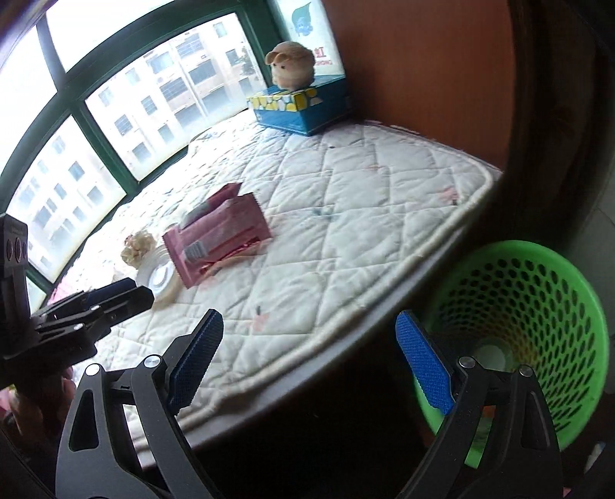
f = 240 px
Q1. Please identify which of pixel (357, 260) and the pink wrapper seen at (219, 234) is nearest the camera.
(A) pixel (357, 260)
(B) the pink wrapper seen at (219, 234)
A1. (A)

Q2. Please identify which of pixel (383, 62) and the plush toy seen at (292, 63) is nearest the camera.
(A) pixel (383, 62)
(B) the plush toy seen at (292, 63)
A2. (A)

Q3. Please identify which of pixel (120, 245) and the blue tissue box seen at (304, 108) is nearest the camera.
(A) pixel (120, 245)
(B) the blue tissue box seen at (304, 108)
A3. (B)

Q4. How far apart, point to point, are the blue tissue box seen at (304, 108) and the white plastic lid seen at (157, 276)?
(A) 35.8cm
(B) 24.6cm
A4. (A)

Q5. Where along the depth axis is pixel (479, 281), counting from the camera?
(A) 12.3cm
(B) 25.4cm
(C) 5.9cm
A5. (B)

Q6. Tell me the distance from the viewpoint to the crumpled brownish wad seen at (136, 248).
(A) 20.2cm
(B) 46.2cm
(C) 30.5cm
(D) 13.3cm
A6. (C)

